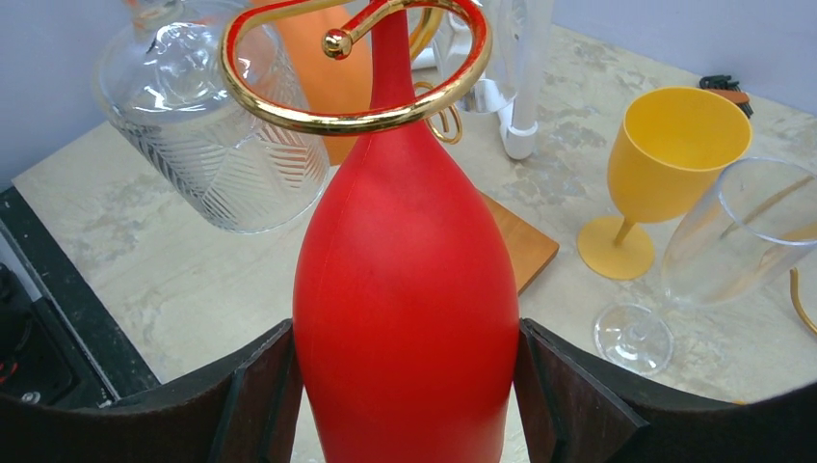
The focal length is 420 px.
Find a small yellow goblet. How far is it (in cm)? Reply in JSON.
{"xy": [685, 132], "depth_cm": 32.4}
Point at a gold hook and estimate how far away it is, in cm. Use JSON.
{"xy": [376, 120], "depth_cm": 7.2}
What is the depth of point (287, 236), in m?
0.474
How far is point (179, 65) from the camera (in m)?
0.135
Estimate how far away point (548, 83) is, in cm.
56.8
